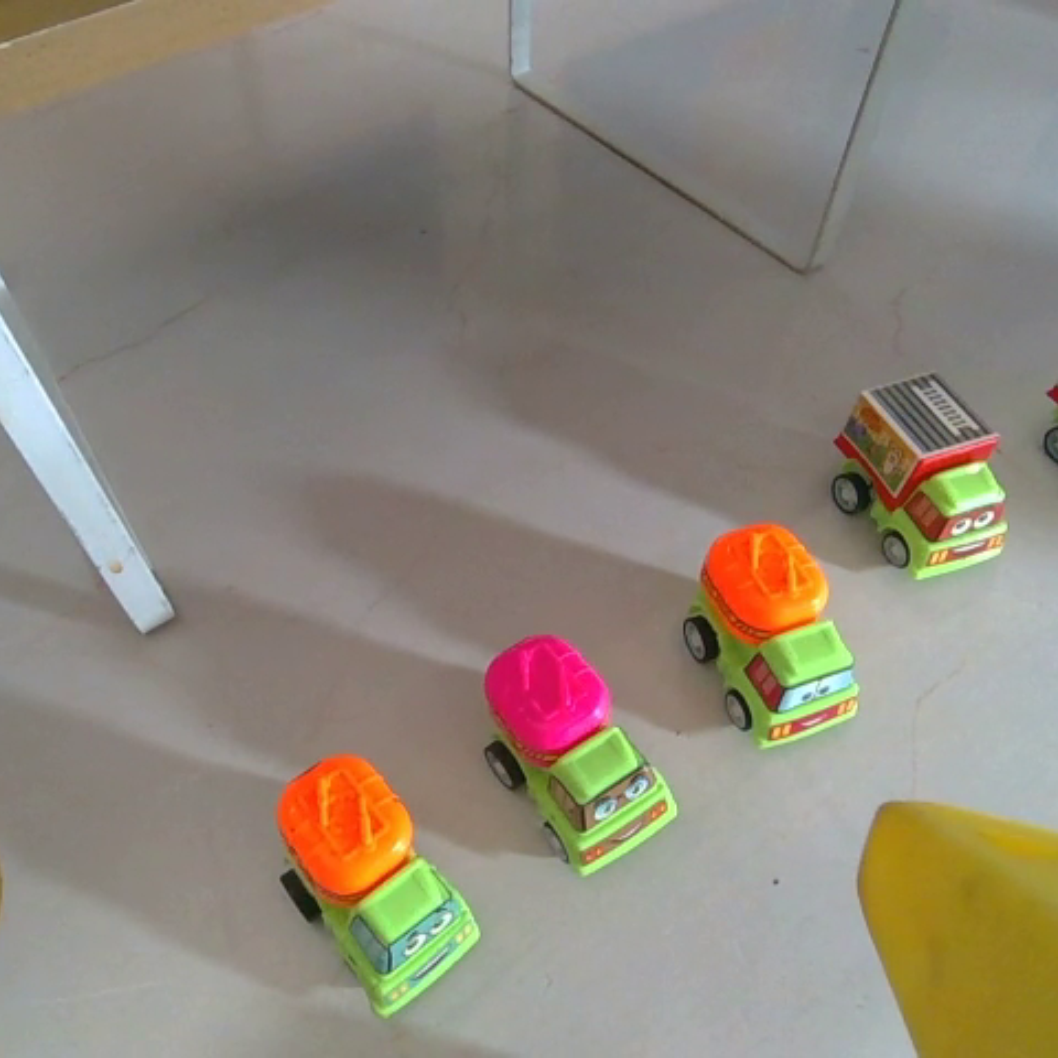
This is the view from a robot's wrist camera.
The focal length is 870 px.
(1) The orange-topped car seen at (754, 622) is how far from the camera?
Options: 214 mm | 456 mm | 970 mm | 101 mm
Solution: 214 mm
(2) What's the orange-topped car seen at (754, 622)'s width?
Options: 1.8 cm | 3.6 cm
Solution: 3.6 cm
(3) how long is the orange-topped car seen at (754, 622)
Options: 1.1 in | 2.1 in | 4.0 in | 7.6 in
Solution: 2.1 in
